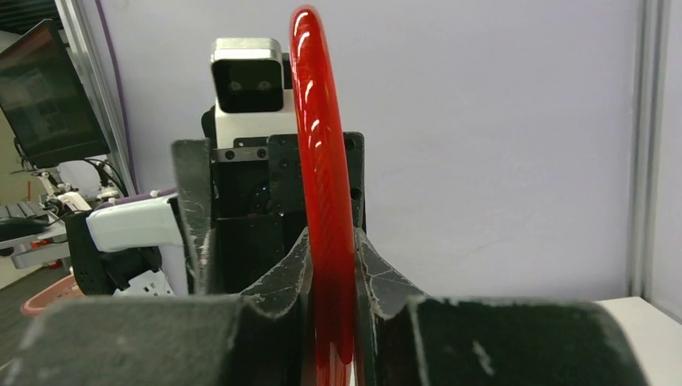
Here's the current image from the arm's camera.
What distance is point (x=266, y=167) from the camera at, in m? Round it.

It's 0.23 m away.

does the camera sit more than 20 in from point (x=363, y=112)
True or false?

True.

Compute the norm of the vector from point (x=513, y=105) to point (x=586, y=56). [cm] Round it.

Just about 15 cm.

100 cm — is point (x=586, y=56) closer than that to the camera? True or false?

True.

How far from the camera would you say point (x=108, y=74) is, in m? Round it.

Roughly 0.67 m.

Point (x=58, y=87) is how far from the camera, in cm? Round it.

I'd estimate 56 cm.

